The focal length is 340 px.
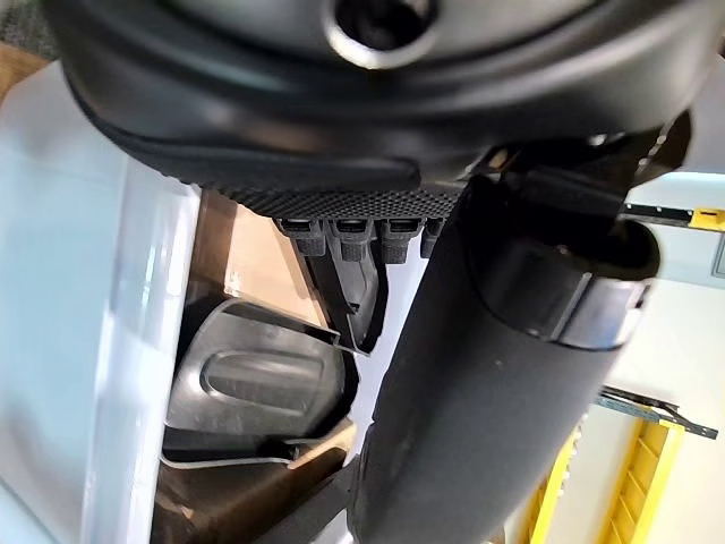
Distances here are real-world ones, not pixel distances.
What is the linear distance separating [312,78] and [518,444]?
72 millimetres

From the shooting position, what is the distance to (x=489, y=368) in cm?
6.0

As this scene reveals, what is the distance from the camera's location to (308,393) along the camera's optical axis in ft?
1.30

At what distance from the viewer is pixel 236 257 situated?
0.982 feet

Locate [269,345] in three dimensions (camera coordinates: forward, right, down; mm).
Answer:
(342, -111, 58)

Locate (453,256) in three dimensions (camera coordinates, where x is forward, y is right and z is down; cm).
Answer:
(6.0, 1.3, -0.5)

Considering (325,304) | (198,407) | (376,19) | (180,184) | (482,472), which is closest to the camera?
(376,19)

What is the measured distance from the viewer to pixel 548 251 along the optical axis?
51mm

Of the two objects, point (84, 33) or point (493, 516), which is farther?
point (493, 516)

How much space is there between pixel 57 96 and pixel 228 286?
0.16 m

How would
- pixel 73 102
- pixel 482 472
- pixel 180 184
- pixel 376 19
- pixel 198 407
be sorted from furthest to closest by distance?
pixel 198 407 → pixel 73 102 → pixel 180 184 → pixel 482 472 → pixel 376 19

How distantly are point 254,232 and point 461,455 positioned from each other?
0.924ft

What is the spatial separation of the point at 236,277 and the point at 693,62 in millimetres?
311

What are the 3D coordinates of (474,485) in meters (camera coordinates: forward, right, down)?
(0.071, 0.019, 0.041)

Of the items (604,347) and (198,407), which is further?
(198,407)

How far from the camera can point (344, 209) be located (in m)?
0.10

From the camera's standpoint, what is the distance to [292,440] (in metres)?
0.39

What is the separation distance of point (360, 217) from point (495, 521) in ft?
0.28

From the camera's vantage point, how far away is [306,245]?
0.16 m

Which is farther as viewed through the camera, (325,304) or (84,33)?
(325,304)

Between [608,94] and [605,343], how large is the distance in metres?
0.04

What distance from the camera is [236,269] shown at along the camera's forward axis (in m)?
0.30

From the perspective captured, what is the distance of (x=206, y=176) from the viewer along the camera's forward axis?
0.07 meters
